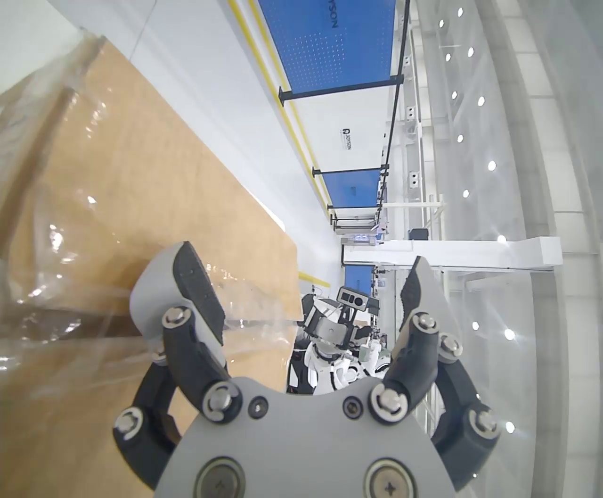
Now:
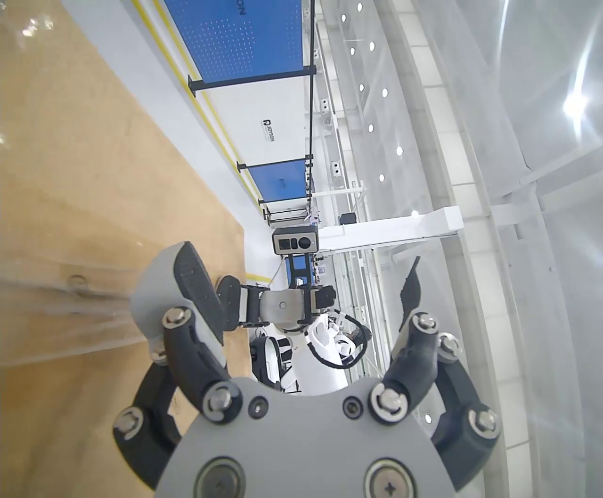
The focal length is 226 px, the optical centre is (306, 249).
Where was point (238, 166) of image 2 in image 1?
[313, 171]
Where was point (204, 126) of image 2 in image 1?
[287, 133]
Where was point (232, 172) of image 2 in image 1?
[306, 177]
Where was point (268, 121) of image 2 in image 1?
[348, 130]
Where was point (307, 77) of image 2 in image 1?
[393, 87]
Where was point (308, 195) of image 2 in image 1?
[378, 205]
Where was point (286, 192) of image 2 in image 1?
[356, 200]
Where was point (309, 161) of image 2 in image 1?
[384, 170]
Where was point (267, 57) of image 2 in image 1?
[355, 67]
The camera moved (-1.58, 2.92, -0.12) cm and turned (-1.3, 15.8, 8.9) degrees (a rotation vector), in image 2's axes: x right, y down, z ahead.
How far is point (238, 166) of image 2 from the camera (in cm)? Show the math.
In image 1: (313, 171)
Lens distortion: small
With the camera's turn undone = (313, 171) rotated by (1.3, -15.8, -8.9) degrees = (236, 167)
Shift in x = 236 - 238 = -2 px, too small to triangulate
Depth by eye ≈ 331.2 cm
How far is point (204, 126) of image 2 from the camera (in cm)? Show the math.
In image 1: (287, 133)
Lens distortion: small
With the camera's turn undone = (287, 133) rotated by (1.3, -15.8, -8.9) degrees = (200, 127)
Shift in x = 200 - 204 = -4 px, too small to triangulate
Depth by eye ≈ 229.0 cm
